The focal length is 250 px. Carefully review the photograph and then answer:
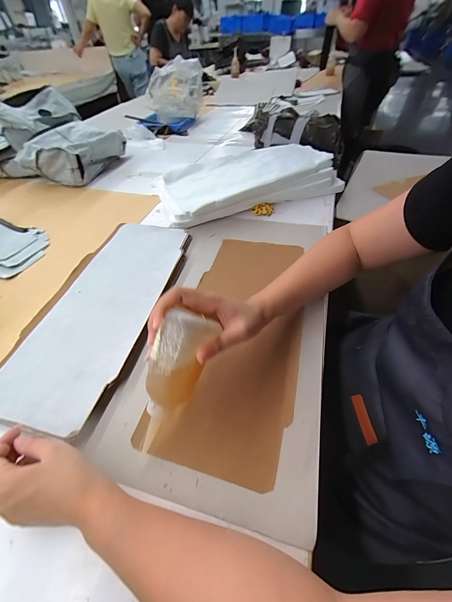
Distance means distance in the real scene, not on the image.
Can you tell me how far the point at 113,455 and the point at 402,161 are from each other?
1.166 meters

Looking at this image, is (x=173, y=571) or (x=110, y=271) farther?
(x=110, y=271)

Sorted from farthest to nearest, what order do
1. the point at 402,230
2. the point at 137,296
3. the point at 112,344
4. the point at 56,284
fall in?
the point at 56,284
the point at 137,296
the point at 112,344
the point at 402,230

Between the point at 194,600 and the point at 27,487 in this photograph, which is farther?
the point at 27,487

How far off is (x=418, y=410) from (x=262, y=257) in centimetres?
37.1

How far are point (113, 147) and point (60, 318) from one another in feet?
2.193

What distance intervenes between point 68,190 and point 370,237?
2.673ft

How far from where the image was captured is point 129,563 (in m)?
0.212

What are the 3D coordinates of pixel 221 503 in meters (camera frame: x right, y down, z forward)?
(-0.004, 0.210, 0.263)

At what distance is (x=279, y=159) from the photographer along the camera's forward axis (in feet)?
2.168

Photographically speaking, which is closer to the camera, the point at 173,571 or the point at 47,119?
the point at 173,571

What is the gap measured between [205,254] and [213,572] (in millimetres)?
457

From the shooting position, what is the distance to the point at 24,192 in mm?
758

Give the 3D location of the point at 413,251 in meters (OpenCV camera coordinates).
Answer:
(0.244, -0.064, 0.331)

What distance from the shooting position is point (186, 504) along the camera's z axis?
0.266m

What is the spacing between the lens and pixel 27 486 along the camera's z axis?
0.233 meters

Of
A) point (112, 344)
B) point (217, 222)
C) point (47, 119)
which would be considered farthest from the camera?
point (47, 119)

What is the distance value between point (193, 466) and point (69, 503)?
11.9cm

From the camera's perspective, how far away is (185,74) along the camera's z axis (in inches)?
42.11

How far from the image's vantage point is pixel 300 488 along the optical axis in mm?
264

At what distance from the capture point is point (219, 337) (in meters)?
0.271

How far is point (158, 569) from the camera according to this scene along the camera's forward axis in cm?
20.4

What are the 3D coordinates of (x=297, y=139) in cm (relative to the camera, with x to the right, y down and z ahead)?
(21.2, -48.0, 75.3)
